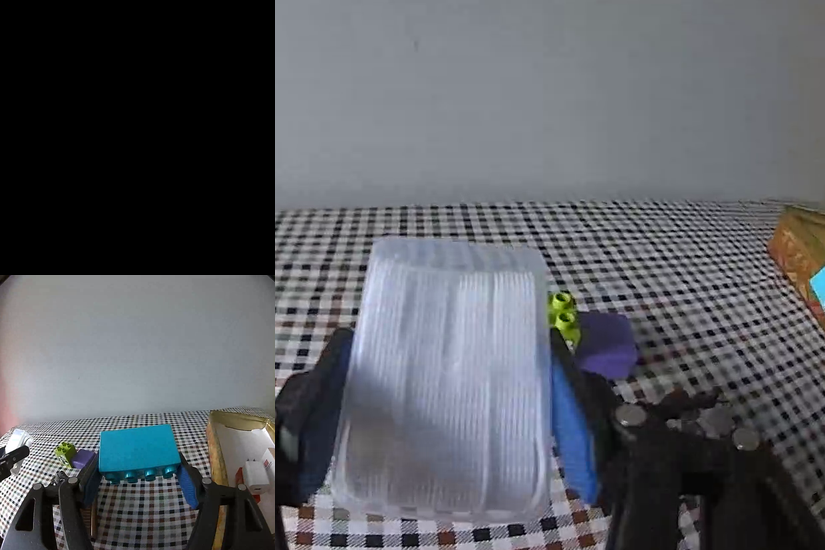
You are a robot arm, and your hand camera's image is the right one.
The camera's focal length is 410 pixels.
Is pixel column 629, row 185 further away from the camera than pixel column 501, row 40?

yep

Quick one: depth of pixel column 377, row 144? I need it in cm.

32.9

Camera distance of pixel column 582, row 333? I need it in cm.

23.7

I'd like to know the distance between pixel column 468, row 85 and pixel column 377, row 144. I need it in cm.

10.0

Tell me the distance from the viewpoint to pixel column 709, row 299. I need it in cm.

32.4

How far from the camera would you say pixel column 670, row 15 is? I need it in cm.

35.8

